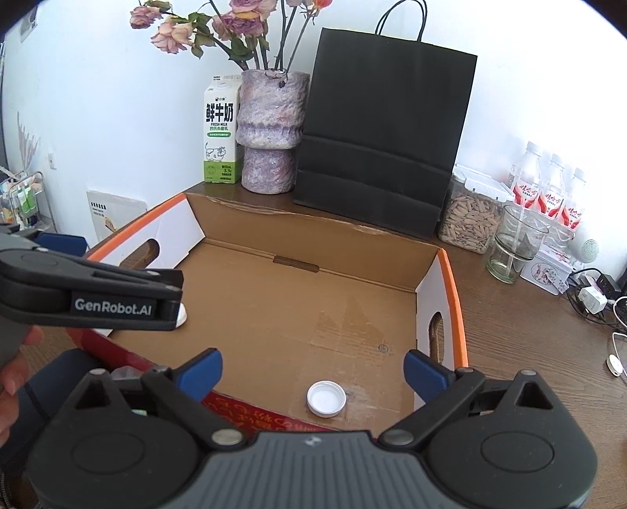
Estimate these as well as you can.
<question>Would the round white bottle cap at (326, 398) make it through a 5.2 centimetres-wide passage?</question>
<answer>yes</answer>
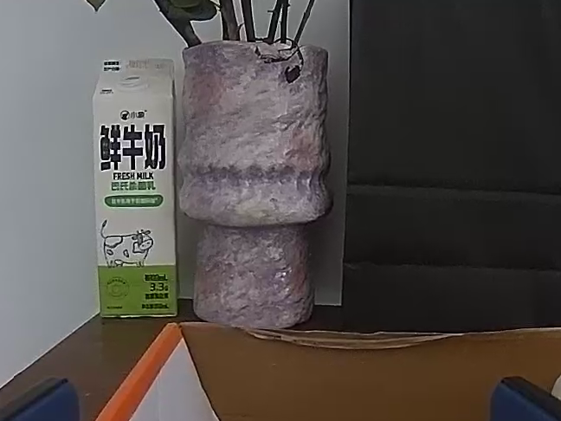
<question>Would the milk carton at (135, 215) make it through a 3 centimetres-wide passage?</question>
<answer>no</answer>
